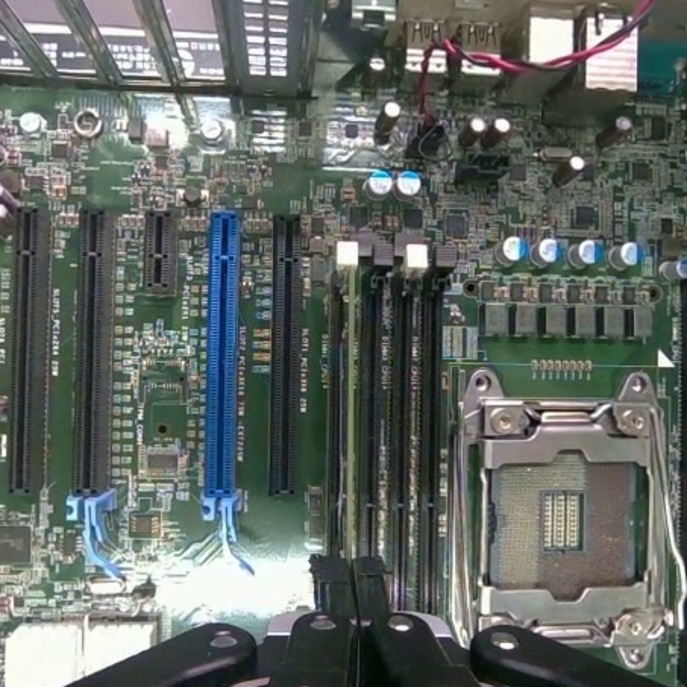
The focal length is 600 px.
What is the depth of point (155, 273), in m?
0.195
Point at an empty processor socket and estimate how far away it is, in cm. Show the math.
Position in the image: (564, 507)
Edge pixels: (455, 505), (669, 513)
Span in pixels = √((669 - 455)² + (513 - 505)²) = 214 px
Real span ≈ 7.7 cm
Distance = focal length × real span / span in pixels = 600 × 7.7 / 214 = 21.6 cm
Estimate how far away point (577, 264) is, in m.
0.207
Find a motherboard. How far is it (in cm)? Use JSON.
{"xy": [156, 395], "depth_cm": 19.8}
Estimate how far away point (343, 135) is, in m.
0.204
